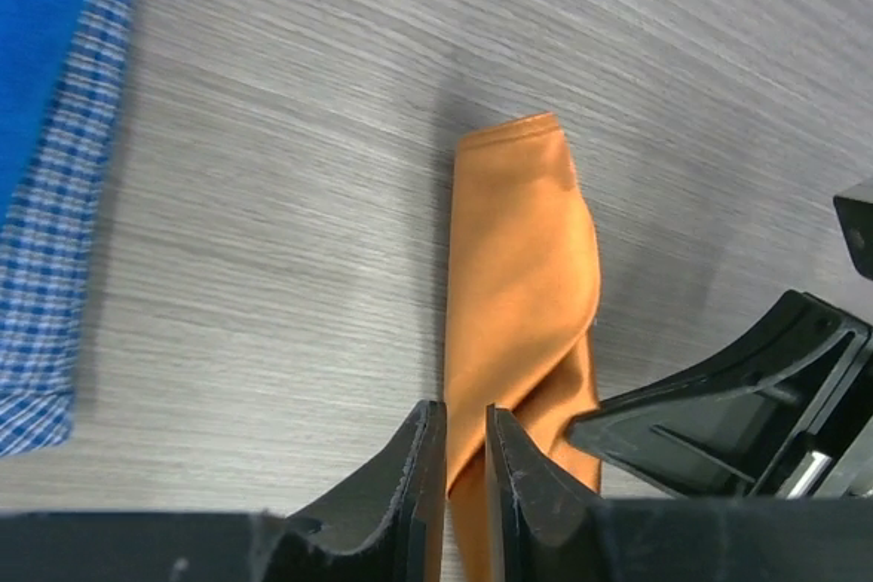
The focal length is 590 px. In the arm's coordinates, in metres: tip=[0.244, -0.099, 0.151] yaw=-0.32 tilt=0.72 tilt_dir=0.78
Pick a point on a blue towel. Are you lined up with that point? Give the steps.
Blue towel: at (37, 12)
Where the gripper would land if it went straight down: (354, 314)
Offset right in the picture ~ -0.101 m
Offset up in the picture ~ 0.110 m
Picture right, in the arm's axes = (cos(yaw), sin(yaw)) = (cos(-0.32), sin(-0.32)) = (0.949, -0.315)
Picture up, in the arm's axes = (-sin(yaw), cos(yaw)) = (0.315, 0.949)
Move = offset right * picture right + offset up * picture up = -0.101 * (0.949, -0.315) + 0.110 * (0.315, 0.949) = (-0.061, 0.136) m
New position = tip + move = (0.244, -0.099) + (-0.061, 0.136) = (0.183, 0.037) m
Distance to move = sqrt((-0.061)**2 + 0.136**2) = 0.149 m
Lined up (within 0.02 m)? 0.149 >= 0.02, so no
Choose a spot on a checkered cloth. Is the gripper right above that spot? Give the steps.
Checkered cloth: at (51, 214)
Where the gripper would land if it went straight down: (354, 314)
Offset right in the picture ~ -0.109 m
Offset up in the picture ~ 0.048 m
Picture right, in the arm's axes = (cos(yaw), sin(yaw)) = (cos(-0.32), sin(-0.32)) = (0.949, -0.315)
Picture up, in the arm's axes = (-sin(yaw), cos(yaw)) = (0.315, 0.949)
Move = offset right * picture right + offset up * picture up = -0.109 * (0.949, -0.315) + 0.048 * (0.315, 0.949) = (-0.088, 0.080) m
New position = tip + move = (0.244, -0.099) + (-0.088, 0.080) = (0.156, -0.019) m
Distance to move = sqrt((-0.088)**2 + 0.080**2) = 0.119 m
Lined up (within 0.02 m)? 0.119 >= 0.02, so no
